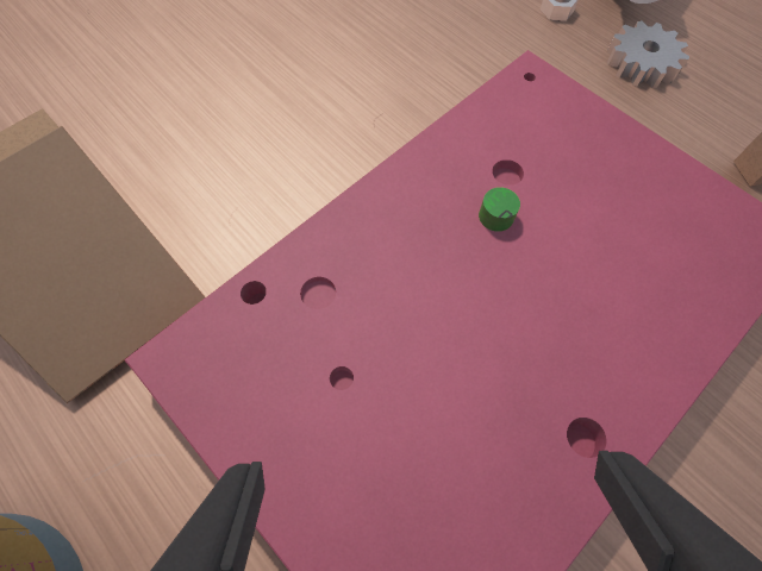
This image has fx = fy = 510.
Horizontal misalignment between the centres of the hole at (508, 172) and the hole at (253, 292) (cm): 11.1 centimeters
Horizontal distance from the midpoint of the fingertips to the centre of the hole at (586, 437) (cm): 5.9 centimeters
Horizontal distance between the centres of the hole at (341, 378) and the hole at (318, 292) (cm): 3.2 centimeters
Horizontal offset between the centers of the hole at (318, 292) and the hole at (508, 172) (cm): 9.1 centimeters
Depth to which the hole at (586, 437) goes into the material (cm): 0.9 centimeters
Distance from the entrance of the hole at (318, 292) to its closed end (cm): 0.4 centimeters
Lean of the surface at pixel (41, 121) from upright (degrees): 90 degrees
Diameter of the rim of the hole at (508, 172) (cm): 1.3 centimeters
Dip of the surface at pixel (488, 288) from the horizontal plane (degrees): 0 degrees
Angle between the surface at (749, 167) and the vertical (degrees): 0 degrees
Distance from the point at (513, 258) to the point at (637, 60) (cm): 14.2 centimeters
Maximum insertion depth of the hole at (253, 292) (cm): 1.1 centimeters
